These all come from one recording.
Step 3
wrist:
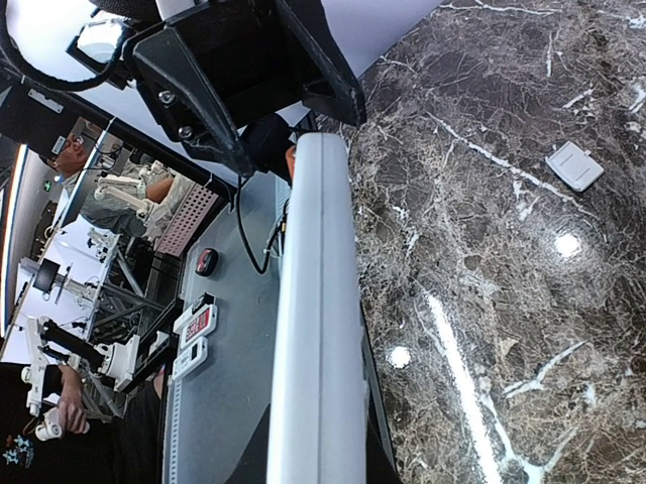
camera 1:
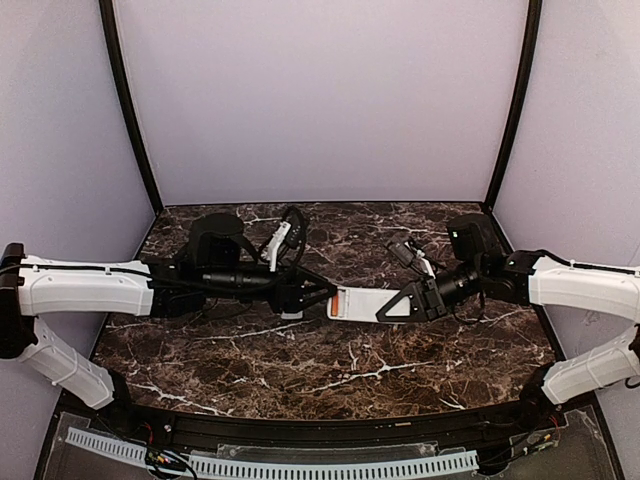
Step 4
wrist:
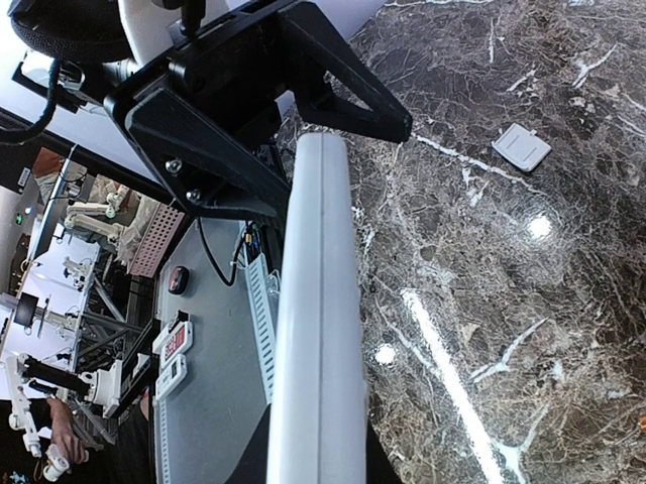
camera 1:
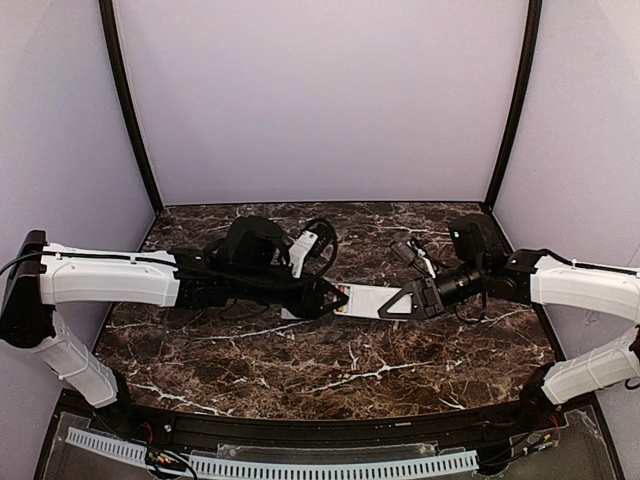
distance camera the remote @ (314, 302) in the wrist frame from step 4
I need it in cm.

6.7 cm

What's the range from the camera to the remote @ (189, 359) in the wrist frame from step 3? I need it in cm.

59.3 cm

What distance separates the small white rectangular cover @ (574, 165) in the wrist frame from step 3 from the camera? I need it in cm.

23.7 cm

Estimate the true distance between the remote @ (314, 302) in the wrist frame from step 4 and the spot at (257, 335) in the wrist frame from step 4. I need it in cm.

41.1 cm

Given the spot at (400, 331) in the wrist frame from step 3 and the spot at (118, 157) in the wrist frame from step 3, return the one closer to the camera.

the spot at (400, 331) in the wrist frame from step 3

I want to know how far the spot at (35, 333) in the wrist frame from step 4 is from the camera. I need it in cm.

248.6 cm

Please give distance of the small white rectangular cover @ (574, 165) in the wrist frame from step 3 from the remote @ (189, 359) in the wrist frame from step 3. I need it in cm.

64.5 cm

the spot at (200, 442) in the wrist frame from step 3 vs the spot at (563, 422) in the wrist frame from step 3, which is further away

the spot at (200, 442) in the wrist frame from step 3

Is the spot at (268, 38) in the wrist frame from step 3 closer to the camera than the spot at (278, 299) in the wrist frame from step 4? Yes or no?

yes

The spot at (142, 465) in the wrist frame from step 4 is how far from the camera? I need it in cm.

62.7 cm

